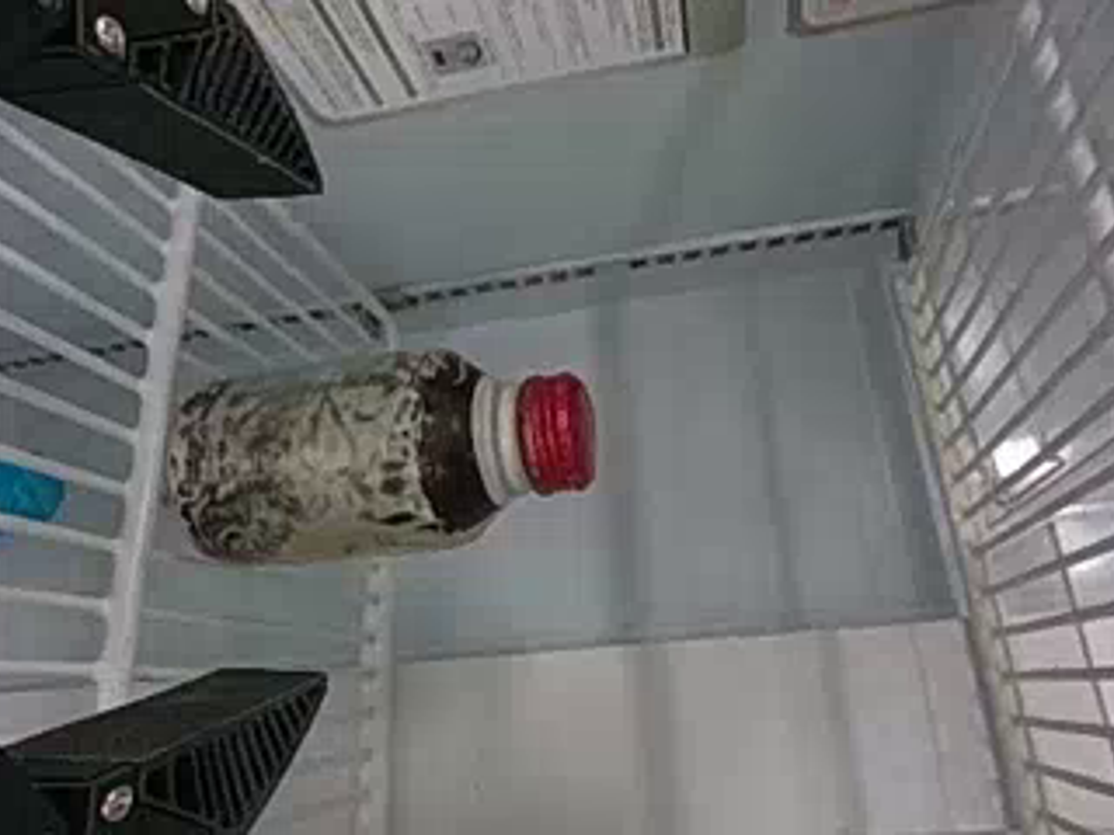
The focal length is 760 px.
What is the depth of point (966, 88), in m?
0.27
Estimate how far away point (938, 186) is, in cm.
32.0
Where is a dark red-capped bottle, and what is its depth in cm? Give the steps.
Position in the image: (325, 457)
Edge pixels: (170, 473), (593, 434)
Apparent size = √((593 − 170)² + (473 − 434)²) = 425 px
Actual size ≈ 13.0 cm
Distance from the camera = focal length × actual size / apparent size = 760 × 13.0 / 425 = 23.2 cm
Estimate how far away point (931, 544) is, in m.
0.35
